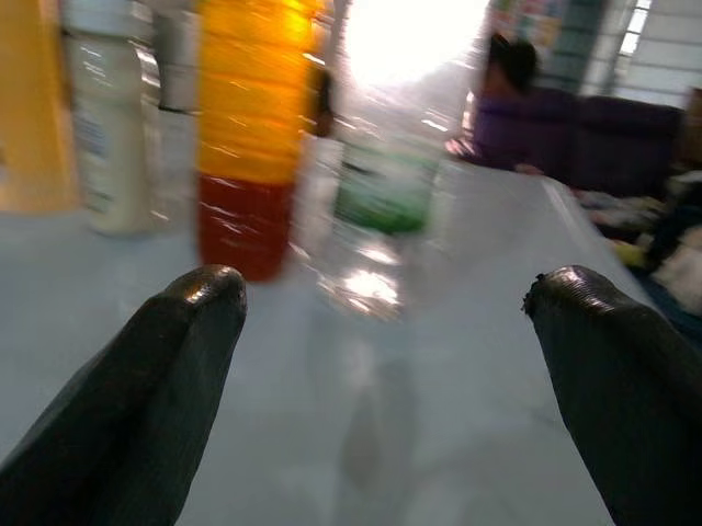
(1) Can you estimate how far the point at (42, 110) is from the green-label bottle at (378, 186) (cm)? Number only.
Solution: 22.0
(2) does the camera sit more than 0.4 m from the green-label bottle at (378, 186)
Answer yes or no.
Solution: no
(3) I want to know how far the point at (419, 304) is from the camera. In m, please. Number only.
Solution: 0.267
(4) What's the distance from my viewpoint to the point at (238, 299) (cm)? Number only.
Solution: 9.7
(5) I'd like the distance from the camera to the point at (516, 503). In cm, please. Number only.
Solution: 14.9
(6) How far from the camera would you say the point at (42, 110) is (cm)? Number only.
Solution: 27.1
